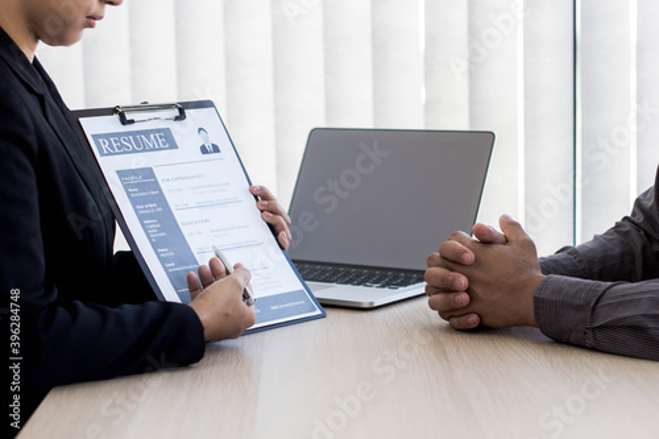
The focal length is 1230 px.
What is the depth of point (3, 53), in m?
1.49
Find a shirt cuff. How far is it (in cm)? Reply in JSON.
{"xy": [566, 307], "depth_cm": 150.0}
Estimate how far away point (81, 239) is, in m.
1.53
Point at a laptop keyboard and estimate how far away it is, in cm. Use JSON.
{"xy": [357, 276], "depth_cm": 184.5}
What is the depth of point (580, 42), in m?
2.45
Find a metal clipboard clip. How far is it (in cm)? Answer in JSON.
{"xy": [149, 110], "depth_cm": 163.4}
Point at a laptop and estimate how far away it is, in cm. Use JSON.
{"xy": [381, 207], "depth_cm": 191.1}
